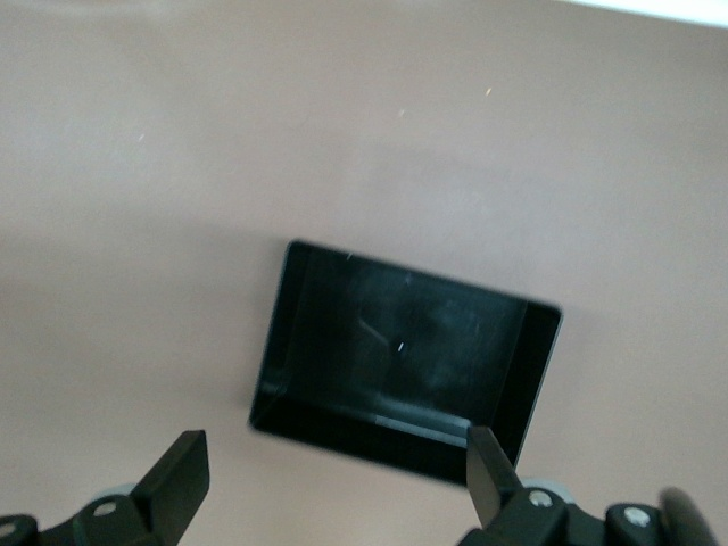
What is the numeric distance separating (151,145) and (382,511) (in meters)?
0.621

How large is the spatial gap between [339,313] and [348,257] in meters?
0.079

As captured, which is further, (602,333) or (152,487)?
(602,333)

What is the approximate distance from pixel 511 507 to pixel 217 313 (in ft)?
1.914

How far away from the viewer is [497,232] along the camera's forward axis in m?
0.585

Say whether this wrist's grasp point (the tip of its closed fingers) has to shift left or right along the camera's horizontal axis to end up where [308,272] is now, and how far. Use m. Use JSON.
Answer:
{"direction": "left", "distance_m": 0.070}

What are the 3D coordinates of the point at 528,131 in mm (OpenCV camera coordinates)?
(209, -186, 568)

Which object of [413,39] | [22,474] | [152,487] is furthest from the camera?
[22,474]

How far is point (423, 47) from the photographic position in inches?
22.39

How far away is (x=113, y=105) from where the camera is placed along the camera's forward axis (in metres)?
0.612

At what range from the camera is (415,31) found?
568 millimetres

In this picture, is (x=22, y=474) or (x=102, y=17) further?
(x=22, y=474)

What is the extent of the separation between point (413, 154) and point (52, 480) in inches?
29.07

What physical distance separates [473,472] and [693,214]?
588 mm

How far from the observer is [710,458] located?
23.20 inches

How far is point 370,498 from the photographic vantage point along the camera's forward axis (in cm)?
64.1

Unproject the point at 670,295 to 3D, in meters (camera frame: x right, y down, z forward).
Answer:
(0.399, 0.027, 0.573)

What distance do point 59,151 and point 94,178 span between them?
63 millimetres

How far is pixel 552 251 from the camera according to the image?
22.89 inches

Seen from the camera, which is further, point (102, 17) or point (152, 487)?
point (102, 17)

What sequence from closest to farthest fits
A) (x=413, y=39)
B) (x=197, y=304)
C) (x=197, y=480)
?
(x=197, y=480)
(x=413, y=39)
(x=197, y=304)

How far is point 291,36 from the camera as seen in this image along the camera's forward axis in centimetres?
58.2

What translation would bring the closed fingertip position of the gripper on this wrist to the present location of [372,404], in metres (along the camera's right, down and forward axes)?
(0.019, 0.124, 0.461)

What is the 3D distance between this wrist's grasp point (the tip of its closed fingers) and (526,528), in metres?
0.084

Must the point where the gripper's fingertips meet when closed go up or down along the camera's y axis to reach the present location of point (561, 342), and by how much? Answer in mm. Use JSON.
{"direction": "down", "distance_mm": 32}

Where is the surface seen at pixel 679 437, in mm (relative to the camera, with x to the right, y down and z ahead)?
(424, 220, 590)

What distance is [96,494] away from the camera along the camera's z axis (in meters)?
0.677
